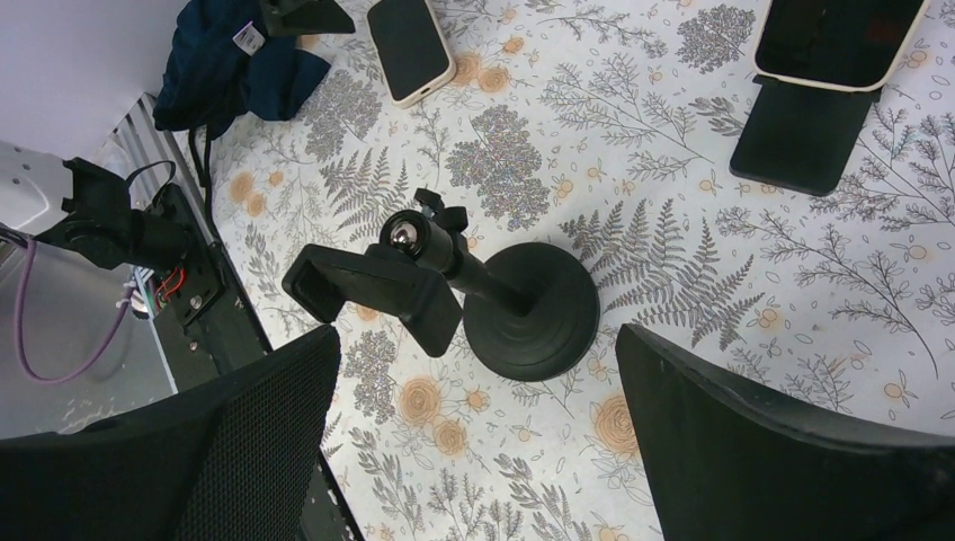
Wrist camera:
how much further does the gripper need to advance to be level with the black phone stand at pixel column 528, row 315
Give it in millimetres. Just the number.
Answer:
138
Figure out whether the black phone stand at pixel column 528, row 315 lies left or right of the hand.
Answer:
right
